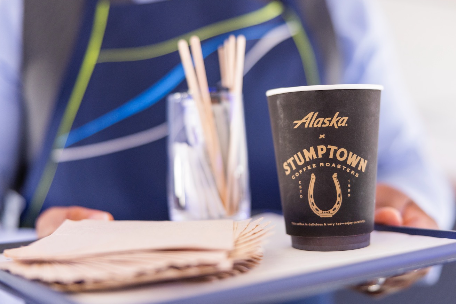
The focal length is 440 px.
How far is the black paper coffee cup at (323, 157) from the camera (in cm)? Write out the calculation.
Edges: (323, 85), (323, 251)
Actual size ~ 13.2 cm
Apparent size = 251 - 85 = 166 px
Distance = focal length * actual size / apparent size = 440 * 13.2 / 166 = 35.0 cm
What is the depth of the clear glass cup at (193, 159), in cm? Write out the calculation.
Edges: (211, 92), (213, 218)
Actual size ~ 14.4 cm
Apparent size = sqrt((213 - 211)**2 + (218 - 92)**2) = 126 px
Distance = focal length * actual size / apparent size = 440 * 14.4 / 126 = 50.3 cm
